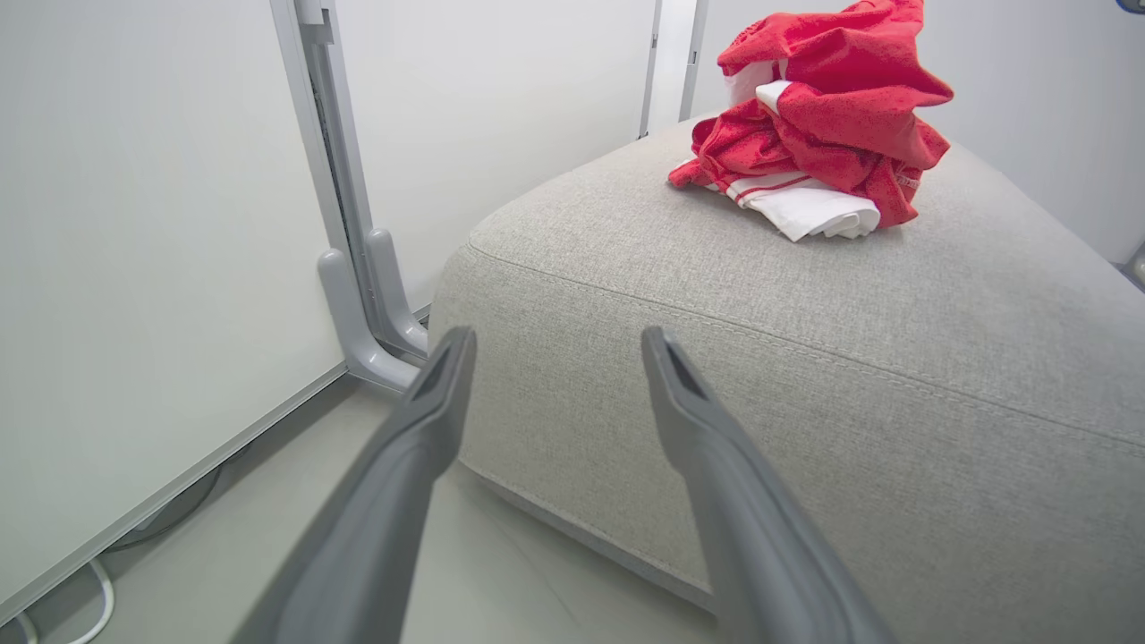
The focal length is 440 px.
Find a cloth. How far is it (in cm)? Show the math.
Position in the image: (828, 79)
Opposite edges: (719, 62), (941, 156)
Span in pixels = √((941 − 719)² + (156 − 62)²) = 241 px
Physical span ≈ 16.9 cm
Depth = focal length × physical span ÷ span in pixels = 440 × 16.9 ÷ 241 = 30.9 cm
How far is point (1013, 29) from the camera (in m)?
0.835
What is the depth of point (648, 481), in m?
0.307
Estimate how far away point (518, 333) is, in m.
0.322
